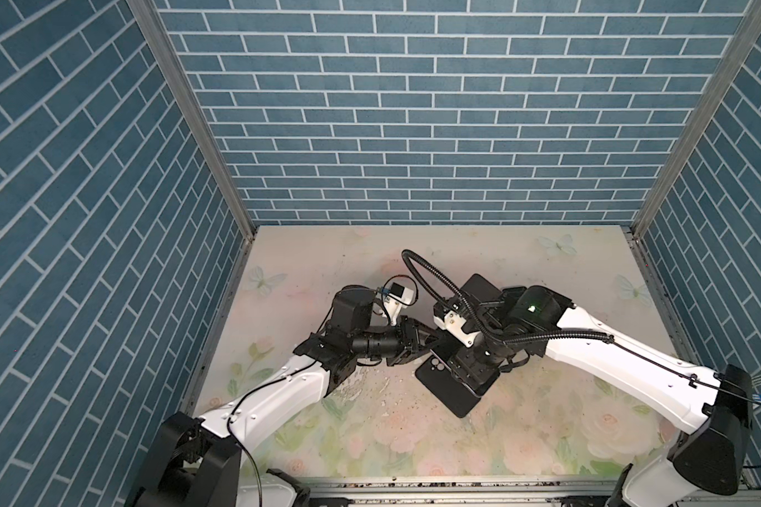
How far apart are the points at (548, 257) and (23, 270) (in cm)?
108.4
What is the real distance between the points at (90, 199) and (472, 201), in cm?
85.9
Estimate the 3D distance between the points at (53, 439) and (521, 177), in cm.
109.2
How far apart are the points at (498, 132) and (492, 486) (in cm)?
80.4
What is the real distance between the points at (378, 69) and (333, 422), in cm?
77.5
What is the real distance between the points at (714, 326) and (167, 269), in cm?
123.7
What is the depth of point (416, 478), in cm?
81.4
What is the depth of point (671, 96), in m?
0.954
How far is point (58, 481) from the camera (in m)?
0.621
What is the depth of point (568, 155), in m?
1.072
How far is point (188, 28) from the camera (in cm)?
83.9
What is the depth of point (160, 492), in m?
0.430
